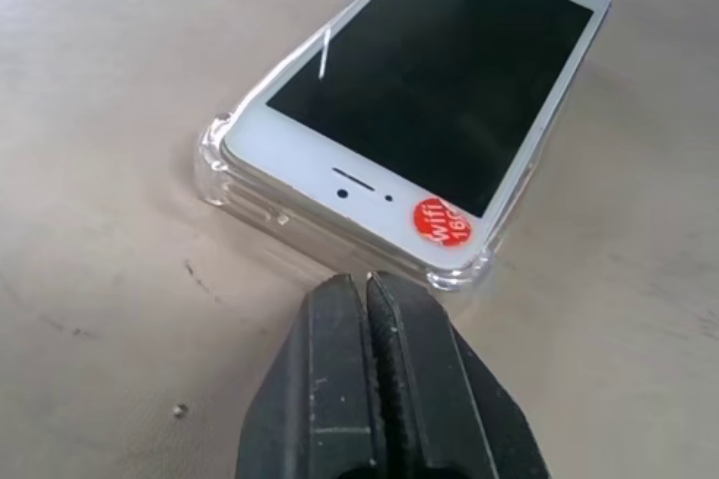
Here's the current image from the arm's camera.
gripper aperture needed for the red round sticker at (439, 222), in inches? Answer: 0.4 inches
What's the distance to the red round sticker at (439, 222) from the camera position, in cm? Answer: 10.5 centimeters
